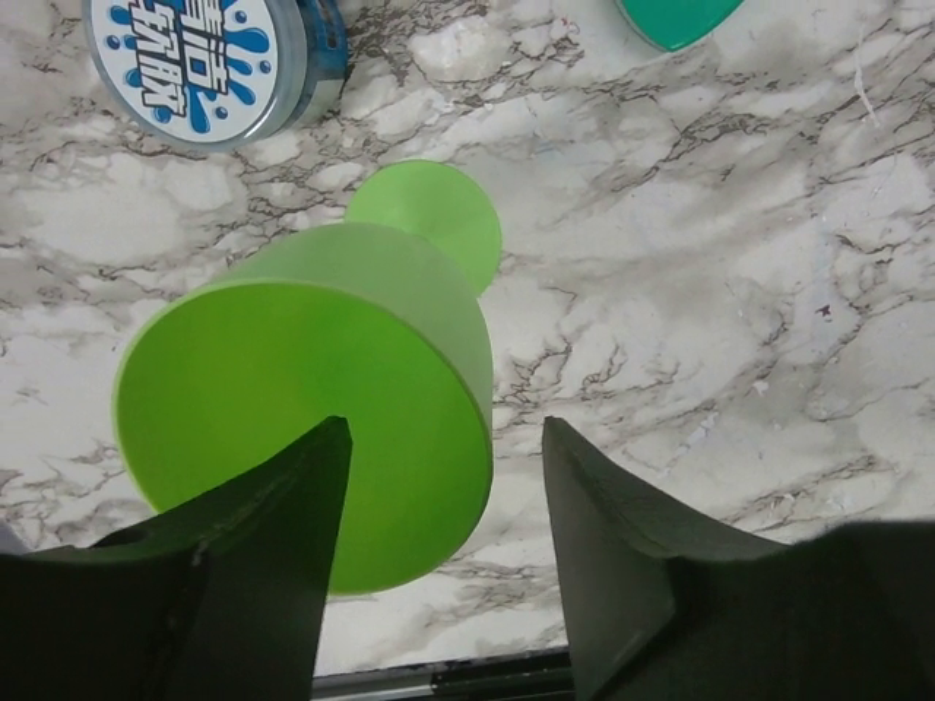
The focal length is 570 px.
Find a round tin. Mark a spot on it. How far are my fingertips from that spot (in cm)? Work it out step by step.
Where the fingertips would meet: at (446, 430), depth: about 14.9 cm
Round tin: at (209, 73), depth: about 17.9 cm
Forward = object depth - fingertip depth = 17.9 - 14.9 = 3.0 cm
Right of the fingertips: about -7.6 cm
Down from the fingertips: about -10.8 cm
Straight-line distance = sqrt(forward^2 + right^2 + down^2) = sqrt(3.0^2 + (-7.6)^2 + (-10.8)^2) = 13.5 cm
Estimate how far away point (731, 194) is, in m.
0.249
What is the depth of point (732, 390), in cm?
29.3
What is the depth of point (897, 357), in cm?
27.7
